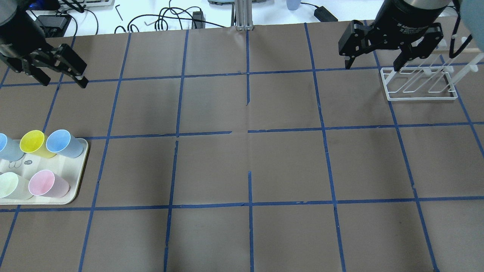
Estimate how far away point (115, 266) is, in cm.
73.6
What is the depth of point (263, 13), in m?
1.218
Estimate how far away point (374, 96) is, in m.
0.911
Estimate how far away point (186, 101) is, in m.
0.949
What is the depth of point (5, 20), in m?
0.408
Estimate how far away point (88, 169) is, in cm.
86.2
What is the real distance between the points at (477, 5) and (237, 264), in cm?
70.9
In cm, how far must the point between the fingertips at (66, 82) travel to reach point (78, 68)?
9.5
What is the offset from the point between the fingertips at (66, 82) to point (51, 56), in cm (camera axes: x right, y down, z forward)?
3.5, -2.9, -9.2
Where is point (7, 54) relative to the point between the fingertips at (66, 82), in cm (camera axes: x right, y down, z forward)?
-1.8, -2.3, -12.2
